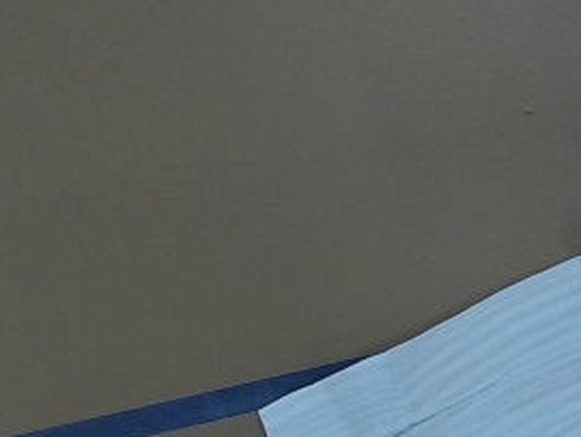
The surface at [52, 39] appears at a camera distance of 363 mm.
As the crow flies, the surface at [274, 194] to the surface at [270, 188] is 3 mm.
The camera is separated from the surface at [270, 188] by 362 mm.
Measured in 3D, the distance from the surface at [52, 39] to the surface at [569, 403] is 227 mm.
